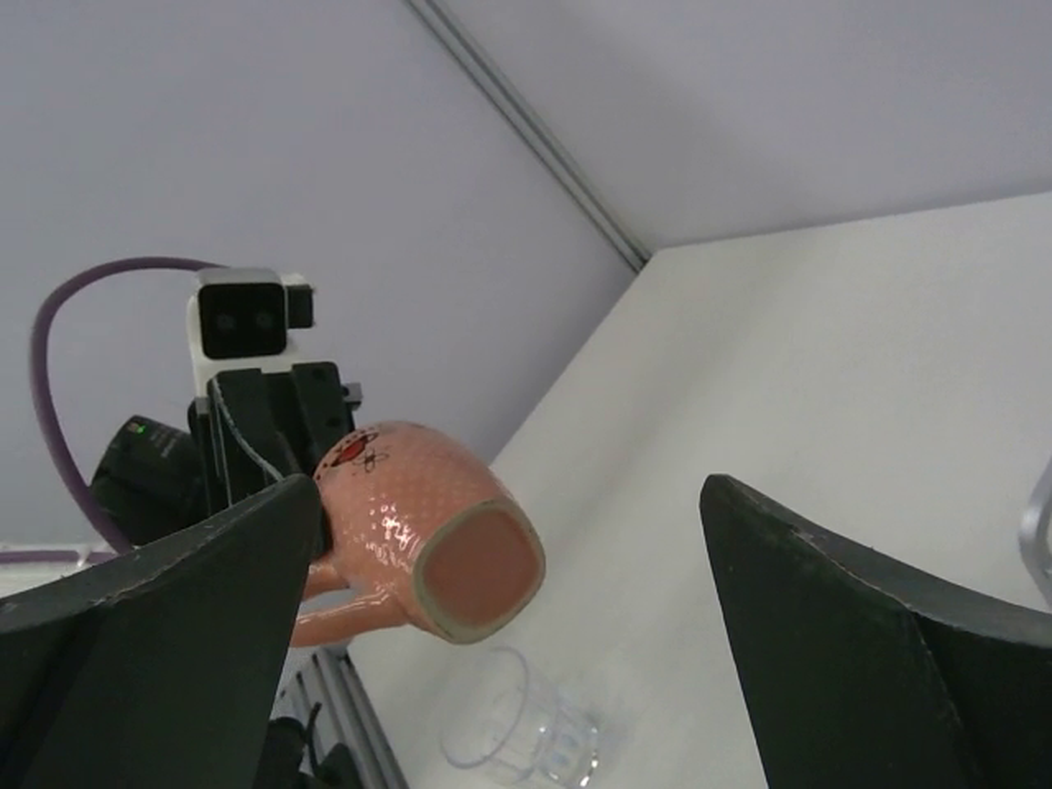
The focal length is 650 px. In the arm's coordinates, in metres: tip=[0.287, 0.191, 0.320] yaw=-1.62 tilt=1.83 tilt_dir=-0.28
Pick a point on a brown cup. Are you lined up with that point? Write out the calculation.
Brown cup: at (439, 554)
Spot straight below the gripper: below the picture
Offset right in the picture ≈ -0.044 m
Offset up in the picture ≈ 0.024 m
Picture right, in the arm's axes = (cos(yaw), sin(yaw)) = (cos(-1.62), sin(-1.62)) = (-0.049, -0.999)
Picture up, in the arm's axes = (-sin(yaw), cos(yaw)) = (0.999, -0.049)
Move = offset right × picture right + offset up × picture up = -0.044 × (-0.049, -0.999) + 0.024 × (0.999, -0.049) = (0.026, 0.043) m
Goal = tip + move = (0.287, 0.191) + (0.026, 0.043) = (0.313, 0.234) m
Length of the move = √(0.026² + 0.043²) = 0.050 m
Lined up (within 0.02 m)? 0.050 ≥ 0.02, so no
